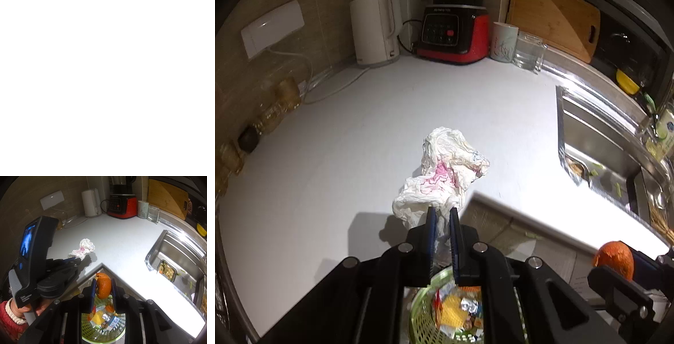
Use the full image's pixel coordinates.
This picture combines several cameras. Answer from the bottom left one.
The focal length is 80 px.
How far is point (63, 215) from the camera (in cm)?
55.8
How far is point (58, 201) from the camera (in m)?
0.411
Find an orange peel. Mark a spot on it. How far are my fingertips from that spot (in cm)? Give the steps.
Where the fingertips would meet: at (103, 283), depth ≈ 12.9 cm
Orange peel: at (103, 286), depth ≈ 10.7 cm
Forward = object depth − fingertip depth = 10.7 − 12.9 = -2.2 cm
Right of the fingertips ≈ 0.0 cm
Down from the fingertips ≈ -0.2 cm
Straight-line distance = √(forward² + right² + down²) = √((-2.2)² + 0.0² + (-0.2)²) = 2.2 cm
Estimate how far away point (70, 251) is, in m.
0.351
